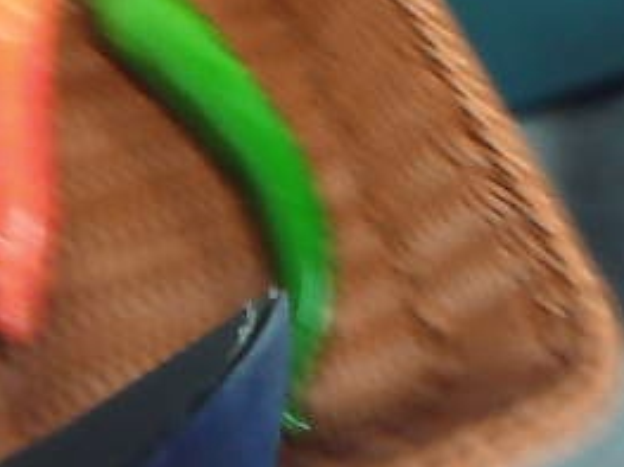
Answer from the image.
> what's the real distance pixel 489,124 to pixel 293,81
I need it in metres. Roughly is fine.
Somewhere around 0.09 meters.
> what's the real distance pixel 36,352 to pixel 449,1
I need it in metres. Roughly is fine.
Somewhere around 0.21 meters.
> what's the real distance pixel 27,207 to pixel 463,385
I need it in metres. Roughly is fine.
Somewhere around 0.15 meters.
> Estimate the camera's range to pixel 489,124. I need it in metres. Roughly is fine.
The depth is 0.35 meters.
